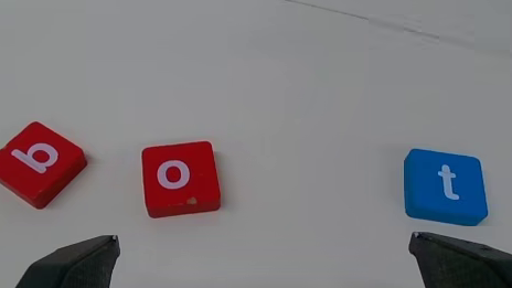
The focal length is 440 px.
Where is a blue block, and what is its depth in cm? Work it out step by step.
Location: (444, 183)
Endpoints: (405, 181), (485, 193)
Size in pixels = √((485 − 405)² + (193 − 181)²) = 81 px
True size ≈ 3.2 cm
Depth = focal length × true size / size in pixels = 440 × 3.2 / 81 = 17.4 cm
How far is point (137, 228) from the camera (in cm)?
17.8
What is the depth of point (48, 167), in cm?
18.1
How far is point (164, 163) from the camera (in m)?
0.182
